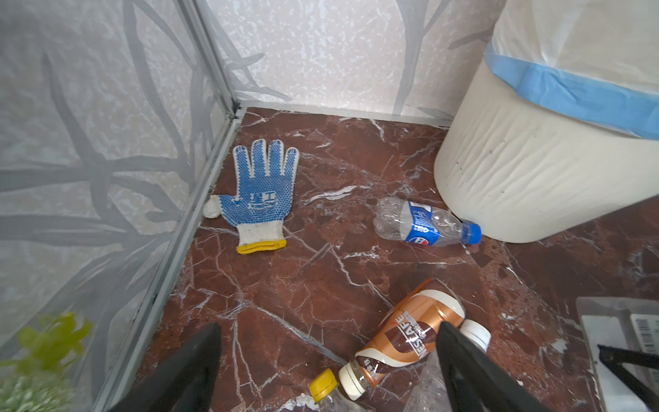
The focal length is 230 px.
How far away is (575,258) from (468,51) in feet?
1.198

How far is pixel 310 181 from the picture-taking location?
427mm

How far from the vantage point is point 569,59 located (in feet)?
0.592

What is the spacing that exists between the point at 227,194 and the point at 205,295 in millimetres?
158

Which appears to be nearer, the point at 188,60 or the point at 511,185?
the point at 511,185

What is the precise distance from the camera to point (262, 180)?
418 millimetres

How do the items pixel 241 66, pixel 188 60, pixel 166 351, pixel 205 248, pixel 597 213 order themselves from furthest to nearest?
1. pixel 241 66
2. pixel 188 60
3. pixel 205 248
4. pixel 166 351
5. pixel 597 213

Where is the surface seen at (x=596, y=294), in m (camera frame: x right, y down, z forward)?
(0.390, 0.122, 0.336)

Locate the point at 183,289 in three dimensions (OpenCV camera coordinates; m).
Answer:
(-0.212, 0.116, 0.339)

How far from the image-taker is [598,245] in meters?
0.371

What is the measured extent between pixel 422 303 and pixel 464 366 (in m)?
0.223

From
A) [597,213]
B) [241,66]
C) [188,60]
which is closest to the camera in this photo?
[597,213]

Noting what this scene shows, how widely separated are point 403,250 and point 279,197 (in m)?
0.221

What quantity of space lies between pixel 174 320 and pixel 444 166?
461mm

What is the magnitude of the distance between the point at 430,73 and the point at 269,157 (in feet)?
1.144

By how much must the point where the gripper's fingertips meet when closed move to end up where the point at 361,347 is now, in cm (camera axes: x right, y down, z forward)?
(4.4, 12.5, 21.3)

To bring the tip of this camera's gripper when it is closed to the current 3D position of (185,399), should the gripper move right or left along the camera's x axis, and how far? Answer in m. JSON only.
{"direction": "left", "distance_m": 0.048}

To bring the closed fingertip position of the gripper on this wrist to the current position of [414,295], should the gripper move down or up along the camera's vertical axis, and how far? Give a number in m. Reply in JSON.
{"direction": "down", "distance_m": 0.055}

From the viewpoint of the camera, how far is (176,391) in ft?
0.227

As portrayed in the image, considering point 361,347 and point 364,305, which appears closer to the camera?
point 361,347

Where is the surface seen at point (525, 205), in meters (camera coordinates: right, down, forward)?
(0.246, 0.000, 0.288)

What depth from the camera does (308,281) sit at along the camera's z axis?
34.5 cm

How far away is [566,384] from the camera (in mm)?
288

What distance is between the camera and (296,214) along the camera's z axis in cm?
39.5

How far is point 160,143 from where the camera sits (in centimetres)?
38.6

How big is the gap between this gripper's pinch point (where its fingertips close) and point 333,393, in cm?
23.1

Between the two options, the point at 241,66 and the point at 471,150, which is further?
the point at 241,66
